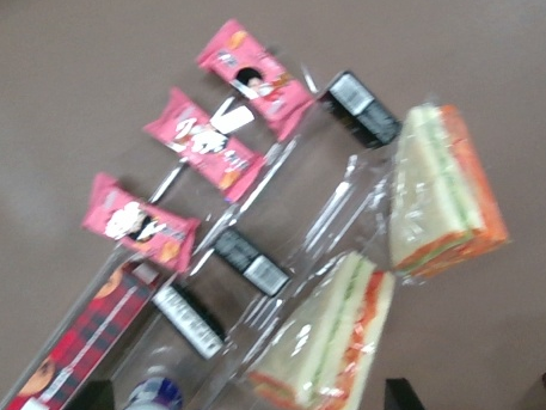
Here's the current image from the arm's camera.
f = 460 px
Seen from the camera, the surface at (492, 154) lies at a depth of 0.57 meters.
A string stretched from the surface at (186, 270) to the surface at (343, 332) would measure 0.25 meters.
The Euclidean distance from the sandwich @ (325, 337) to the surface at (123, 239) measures 0.24 meters.
